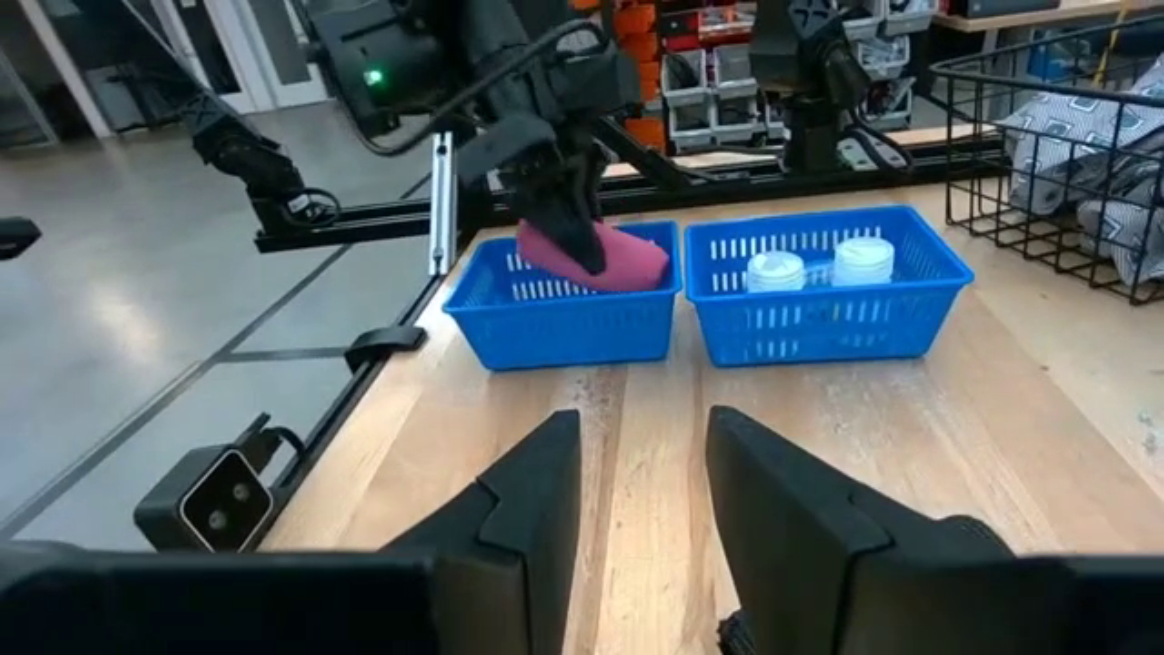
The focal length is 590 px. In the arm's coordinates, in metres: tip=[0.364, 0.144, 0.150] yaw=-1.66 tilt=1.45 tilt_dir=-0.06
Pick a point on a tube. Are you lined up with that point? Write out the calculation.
Tube: pixel (632, 262)
Where the gripper would land, going straight down: below the image
Offset right in the image ≈ 0.005 m
Offset up in the image ≈ 0.274 m
Image right, in the arm's axes = (cos(yaw), sin(yaw)) = (cos(-1.66), sin(-1.66)) = (-0.089, -0.996)
Image up, in the arm's axes = (-sin(yaw), cos(yaw)) = (0.996, -0.089)
Move = offset right × image right + offset up × image up = 0.005 × (-0.089, -0.996) + 0.274 × (0.996, -0.089) = (0.272, -0.029) m
Target = tip + move = (0.364, 0.144) + (0.272, -0.029) = (0.636, 0.115) m
Distance to move = √(0.272² + (-0.029)²) = 0.274 m
Lined up (within 0.02 m)? 0.274 ≥ 0.02, so no
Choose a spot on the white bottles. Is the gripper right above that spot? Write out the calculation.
White bottles: pixel (773, 273)
Where the gripper would land, going straight down: below the image
Offset right in the image ≈ 0.085 m
Offset up in the image ≈ 0.236 m
Image right, in the arm's axes = (cos(yaw), sin(yaw)) = (cos(-1.66), sin(-1.66)) = (-0.089, -0.996)
Image up, in the arm's axes = (-sin(yaw), cos(yaw)) = (0.996, -0.089)
Move = offset right × image right + offset up × image up = 0.085 × (-0.089, -0.996) + 0.236 × (0.996, -0.089) = (0.227, -0.106) m
Target = tip + move = (0.364, 0.144) + (0.227, -0.106) = (0.591, 0.038) m
Distance to move = √(0.227² + (-0.106)²) = 0.251 m
Lined up (within 0.02 m)? 0.251 ≥ 0.02, so no
